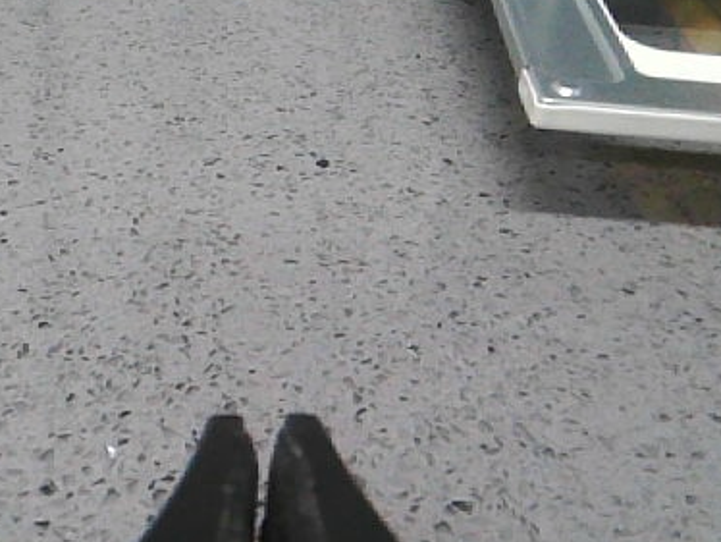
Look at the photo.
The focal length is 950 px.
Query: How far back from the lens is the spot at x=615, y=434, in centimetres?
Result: 19.9 cm
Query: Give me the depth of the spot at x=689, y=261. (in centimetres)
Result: 25.1 cm
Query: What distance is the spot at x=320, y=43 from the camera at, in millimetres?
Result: 332 mm
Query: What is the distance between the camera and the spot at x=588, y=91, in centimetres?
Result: 24.2 cm
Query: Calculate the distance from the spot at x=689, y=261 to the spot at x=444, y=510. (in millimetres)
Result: 110 mm
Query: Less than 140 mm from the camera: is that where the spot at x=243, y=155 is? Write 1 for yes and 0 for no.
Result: 0
